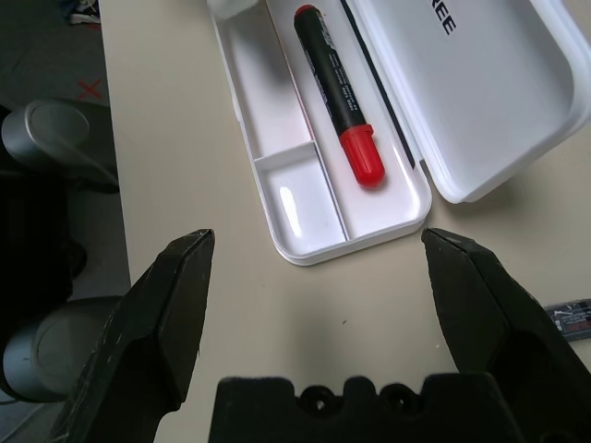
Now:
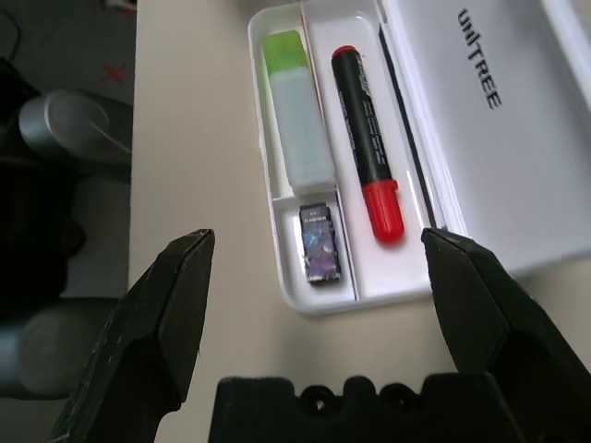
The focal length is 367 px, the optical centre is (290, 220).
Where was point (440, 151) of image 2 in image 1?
[408, 91]
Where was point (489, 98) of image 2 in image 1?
[445, 24]
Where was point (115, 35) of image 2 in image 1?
[86, 50]
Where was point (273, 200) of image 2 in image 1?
[255, 161]
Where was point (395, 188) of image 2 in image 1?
[371, 133]
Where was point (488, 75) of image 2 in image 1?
[442, 3]
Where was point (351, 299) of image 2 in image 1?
[342, 243]
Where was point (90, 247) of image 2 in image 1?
[91, 263]
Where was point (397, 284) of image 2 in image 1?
[384, 222]
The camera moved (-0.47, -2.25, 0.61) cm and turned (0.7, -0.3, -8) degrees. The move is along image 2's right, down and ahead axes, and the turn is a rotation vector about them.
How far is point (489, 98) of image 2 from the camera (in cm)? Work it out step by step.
Match in image 1: (445, 24)
Lens distortion: small
With the camera's turn undone = (445, 24) rotated by (-0.7, 0.3, 8) degrees = (472, 53)
Shift in y = 53 - 98 = -45 px
Pixels from centre = 53 - 220 = -167 px
Depth = (focal length × move down - pixels from centre × move ahead) / shift = (367 × (-2.25) - (-167) × 0.61) / (-45) = (-825.75 - (-101.87)) / (-45) = -723.88 / (-45) = 16.1 cm
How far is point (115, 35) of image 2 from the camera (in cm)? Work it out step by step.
Match in image 1: (86, 50)
Lens distortion: small
With the camera's turn undone = (86, 50) rotated by (-0.7, 0.3, 8) degrees = (115, 30)
Shift in y = 30 - 35 = -5 px, too small to triangulate
Depth ≈ 128.1 cm
